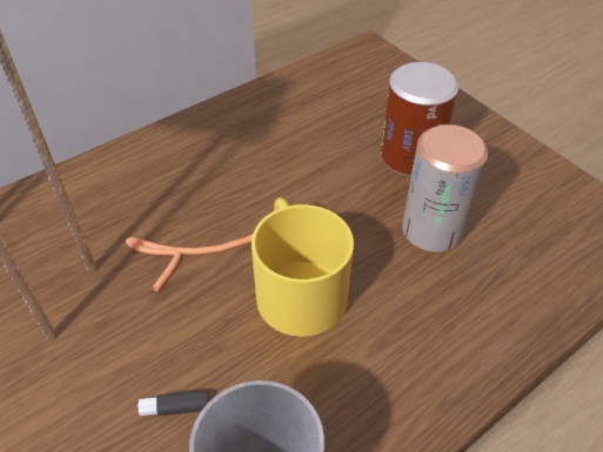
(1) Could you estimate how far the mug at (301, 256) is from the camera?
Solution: 0.631 m
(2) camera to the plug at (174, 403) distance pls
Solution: 0.522 m
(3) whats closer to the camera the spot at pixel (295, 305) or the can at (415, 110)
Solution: the spot at pixel (295, 305)
